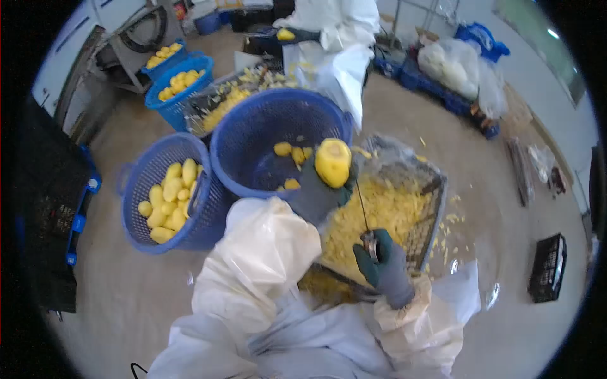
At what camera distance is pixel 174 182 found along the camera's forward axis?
640mm

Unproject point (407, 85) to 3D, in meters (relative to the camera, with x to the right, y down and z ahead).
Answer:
(0.672, -0.724, 1.056)

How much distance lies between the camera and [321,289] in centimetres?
62.8

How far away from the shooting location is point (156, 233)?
21.41 inches

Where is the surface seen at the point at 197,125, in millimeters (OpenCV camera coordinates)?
(-528, -313, 764)

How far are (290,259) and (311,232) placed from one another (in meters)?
0.064

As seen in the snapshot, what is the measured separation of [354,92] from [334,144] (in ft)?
0.892

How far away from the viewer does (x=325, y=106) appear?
64.9cm

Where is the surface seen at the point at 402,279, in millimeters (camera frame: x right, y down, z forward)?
(162, 153, 283)

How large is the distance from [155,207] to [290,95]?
0.681 meters

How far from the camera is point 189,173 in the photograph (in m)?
0.686

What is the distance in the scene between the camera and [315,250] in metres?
0.310

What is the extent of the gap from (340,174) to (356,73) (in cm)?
39.3

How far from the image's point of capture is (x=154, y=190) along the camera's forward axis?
63.1 centimetres

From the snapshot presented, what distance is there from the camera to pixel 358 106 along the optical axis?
52.0 cm

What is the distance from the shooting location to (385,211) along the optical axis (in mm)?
749

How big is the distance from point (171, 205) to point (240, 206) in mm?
459

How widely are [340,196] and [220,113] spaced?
34.55 inches
